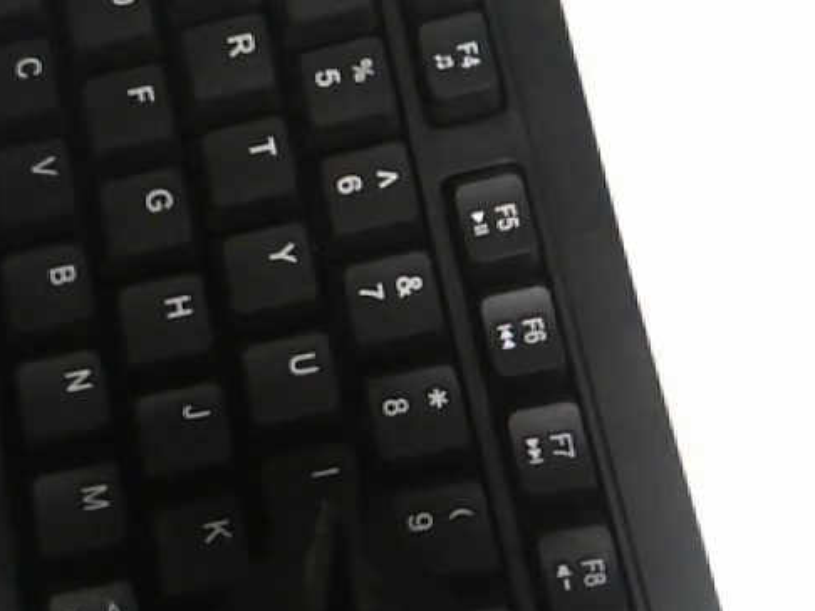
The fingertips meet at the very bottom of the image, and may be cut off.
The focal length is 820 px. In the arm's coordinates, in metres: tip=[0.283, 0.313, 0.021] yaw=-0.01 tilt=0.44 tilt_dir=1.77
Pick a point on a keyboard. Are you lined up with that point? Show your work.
Keyboard: at (207, 264)
Spot straight below the gripper: (342, 587)
Error right in the image ≈ -0.025 m
Error up in the image ≈ 0.052 m
Image right, in the arm's axes = (cos(yaw), sin(yaw)) = (cos(-0.01), sin(-0.01)) = (1.000, -0.010)
Image up, in the arm's axes = (-sin(yaw), cos(yaw)) = (0.010, 1.000)
Move = error right × image right + error up × image up = -0.025 × (1.000, -0.010) + 0.052 × (0.010, 1.000) = (-0.024, 0.052) m
New position = tip + move = (0.283, 0.313) + (-0.024, 0.052) = (0.259, 0.365) m
Length of the move = √((-0.024)² + 0.052²) = 0.057 m
Lined up (within 0.02 m)? 0.057 ≥ 0.02, so no
